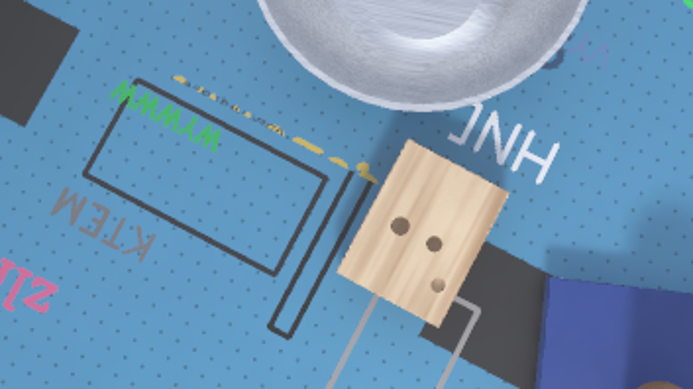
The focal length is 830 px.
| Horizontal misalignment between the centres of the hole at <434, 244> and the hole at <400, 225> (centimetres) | 2 centimeters |
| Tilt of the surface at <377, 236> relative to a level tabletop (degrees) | 0 degrees |
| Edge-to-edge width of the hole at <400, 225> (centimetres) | 1 centimeter |
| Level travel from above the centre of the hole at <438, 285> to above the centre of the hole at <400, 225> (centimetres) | 4 centimeters |
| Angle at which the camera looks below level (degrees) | 84 degrees |
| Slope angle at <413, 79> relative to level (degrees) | 46 degrees |
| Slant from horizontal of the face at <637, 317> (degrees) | 0 degrees |
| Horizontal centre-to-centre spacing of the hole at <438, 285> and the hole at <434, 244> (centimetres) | 2 centimeters |
